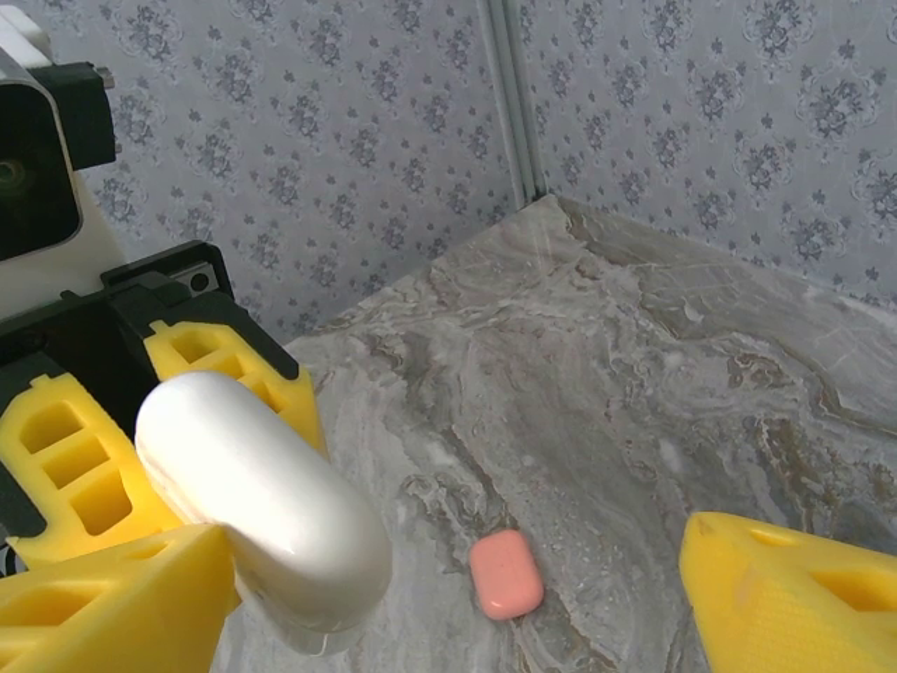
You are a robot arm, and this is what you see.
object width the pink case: 4.5 centimeters
